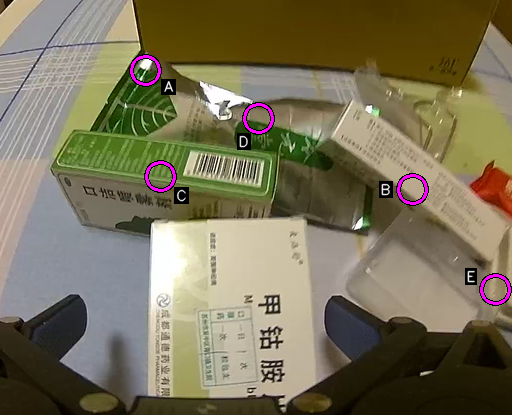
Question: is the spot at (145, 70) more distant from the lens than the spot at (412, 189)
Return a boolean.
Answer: true

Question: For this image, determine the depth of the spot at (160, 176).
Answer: about 0.176 m

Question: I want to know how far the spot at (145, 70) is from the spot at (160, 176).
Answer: about 0.120 m

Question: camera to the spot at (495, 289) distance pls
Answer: about 0.193 m

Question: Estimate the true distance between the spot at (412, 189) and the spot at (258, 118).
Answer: about 0.103 m

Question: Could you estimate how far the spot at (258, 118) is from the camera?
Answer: about 0.225 m

